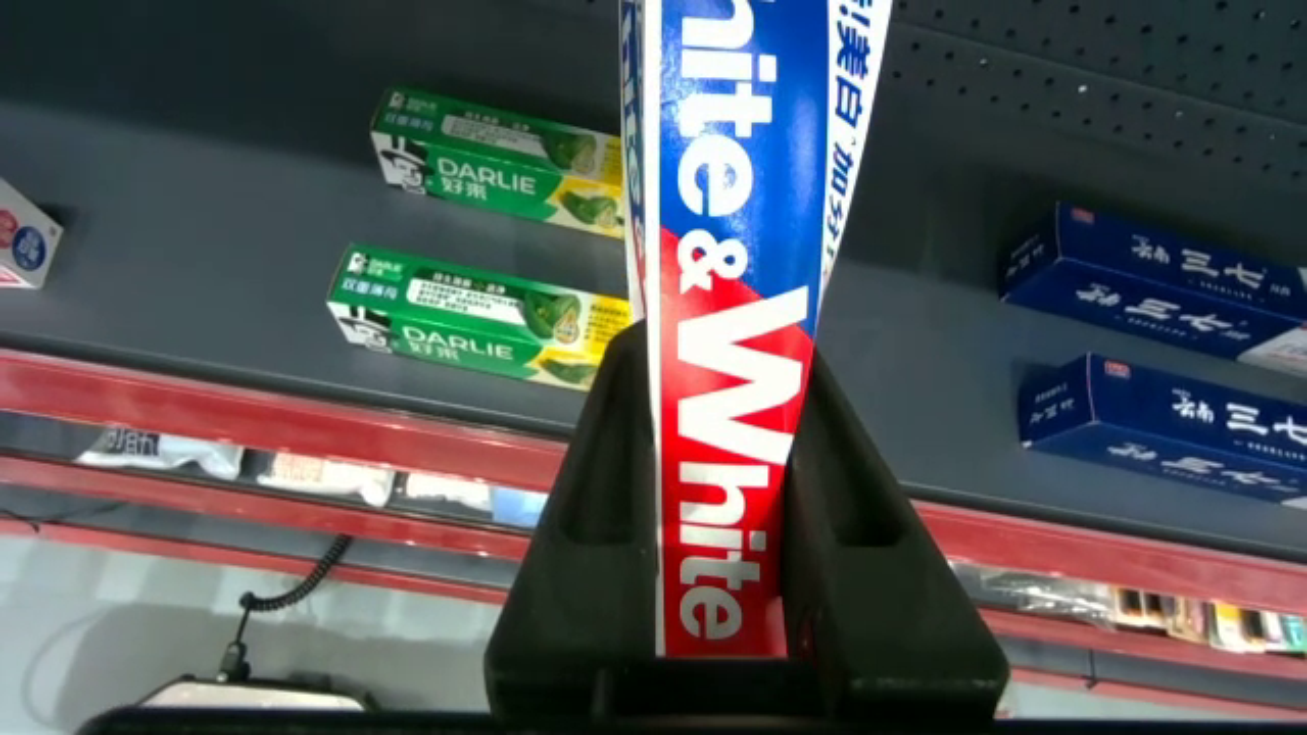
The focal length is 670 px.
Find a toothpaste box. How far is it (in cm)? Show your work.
Position in the image: (1105, 272)
Endpoints: (1151, 336), (1177, 235)
Span in the image = sqrt((1177 - 1151)^2 + (336 - 235)^2) = 104 px
True span ≈ 6.2 cm
Distance from the camera = focal length * true span / span in the image = 670 * 6.2 / 104 = 39.9 cm
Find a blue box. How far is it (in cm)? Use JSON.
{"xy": [1118, 415], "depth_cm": 33.0}
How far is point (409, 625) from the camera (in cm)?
113.0
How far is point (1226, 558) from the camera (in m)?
0.367
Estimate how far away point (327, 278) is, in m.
0.355
